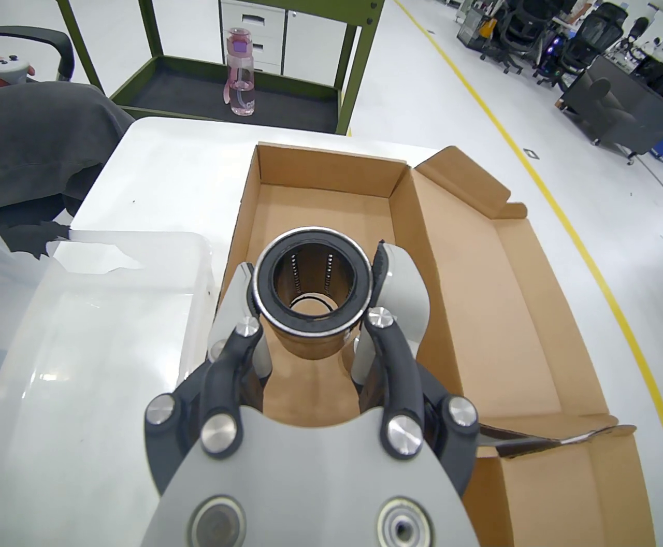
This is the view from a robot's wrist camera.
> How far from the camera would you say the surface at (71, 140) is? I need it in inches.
Approx. 15.1in.
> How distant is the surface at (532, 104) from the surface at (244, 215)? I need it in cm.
Approx. 374.4cm.
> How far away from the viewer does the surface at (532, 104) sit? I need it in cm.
Approx. 251.3cm.
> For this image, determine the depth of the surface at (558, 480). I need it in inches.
Approx. 8.0in.
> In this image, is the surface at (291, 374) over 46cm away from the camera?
No.
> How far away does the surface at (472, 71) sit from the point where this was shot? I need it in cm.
Approx. 263.0cm.
